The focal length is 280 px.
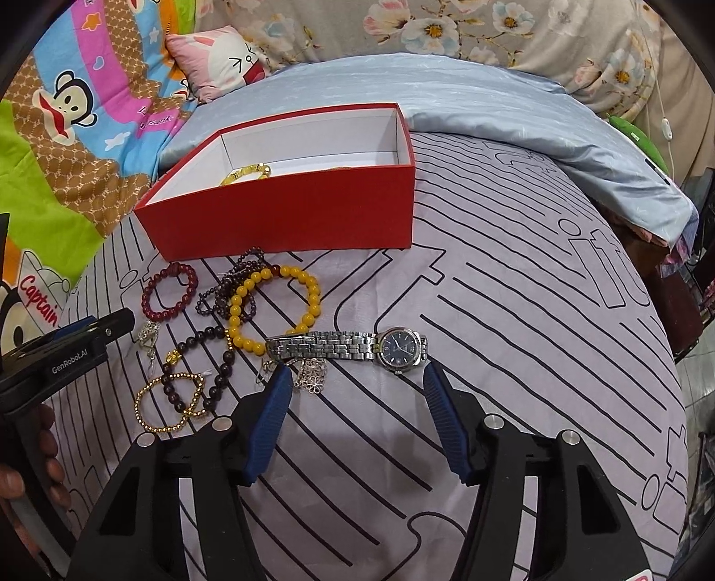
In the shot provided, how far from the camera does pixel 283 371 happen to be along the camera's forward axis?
0.111 metres

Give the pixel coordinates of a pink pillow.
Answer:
[214,58]

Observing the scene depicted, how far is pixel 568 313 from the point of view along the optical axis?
151 millimetres

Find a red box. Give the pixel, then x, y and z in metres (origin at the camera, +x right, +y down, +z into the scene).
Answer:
(286, 215), at (-0.049, -0.058, 0.177)

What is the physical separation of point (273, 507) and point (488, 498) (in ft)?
0.361

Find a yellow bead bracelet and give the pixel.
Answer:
(244, 172)

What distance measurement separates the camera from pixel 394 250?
0.650ft

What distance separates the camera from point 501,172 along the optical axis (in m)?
0.262

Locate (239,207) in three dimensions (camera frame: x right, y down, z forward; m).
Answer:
(-0.082, -0.064, 0.170)

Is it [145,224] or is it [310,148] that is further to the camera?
[310,148]

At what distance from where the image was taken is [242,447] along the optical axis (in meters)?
0.069

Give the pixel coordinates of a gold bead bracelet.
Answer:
(157,429)

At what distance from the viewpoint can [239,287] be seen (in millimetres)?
176

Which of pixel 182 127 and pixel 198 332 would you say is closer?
pixel 198 332

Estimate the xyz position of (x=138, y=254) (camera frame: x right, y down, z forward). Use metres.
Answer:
(-0.250, -0.052, 0.238)

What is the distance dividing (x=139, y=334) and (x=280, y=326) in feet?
0.423

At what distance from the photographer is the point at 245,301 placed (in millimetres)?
182

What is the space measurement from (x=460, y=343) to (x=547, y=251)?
0.119 metres

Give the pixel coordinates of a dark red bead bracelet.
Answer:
[167, 290]

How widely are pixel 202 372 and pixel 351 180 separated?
150mm

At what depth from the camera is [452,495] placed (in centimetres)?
10.4

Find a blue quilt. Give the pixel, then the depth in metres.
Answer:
(491,89), 0.492 metres

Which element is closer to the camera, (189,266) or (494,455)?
(494,455)
